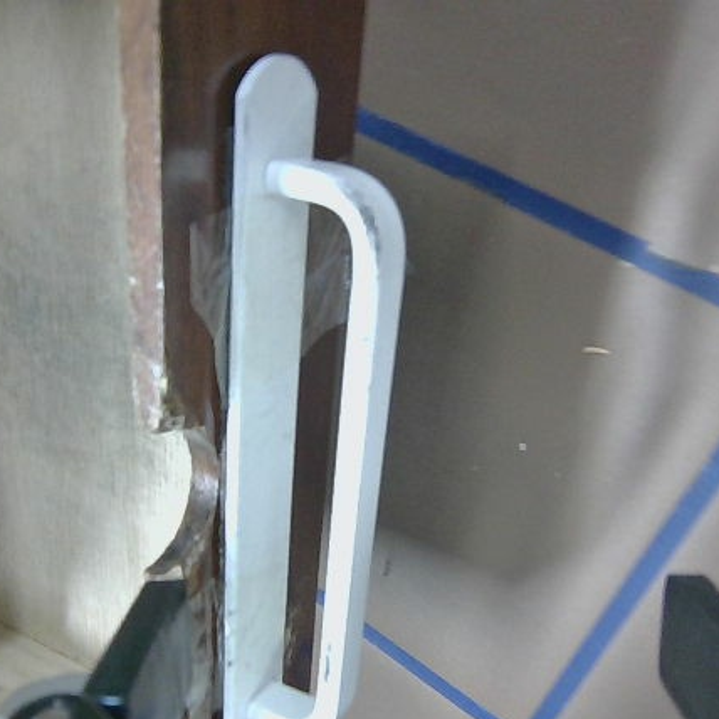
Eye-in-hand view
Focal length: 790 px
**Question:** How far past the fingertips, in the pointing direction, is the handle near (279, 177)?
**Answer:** 2.6 centimeters

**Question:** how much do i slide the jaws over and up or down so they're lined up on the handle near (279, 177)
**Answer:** left 3.1 centimeters / up 8.3 centimeters

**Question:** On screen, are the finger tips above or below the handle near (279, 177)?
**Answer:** below

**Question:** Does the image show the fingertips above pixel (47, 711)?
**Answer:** yes

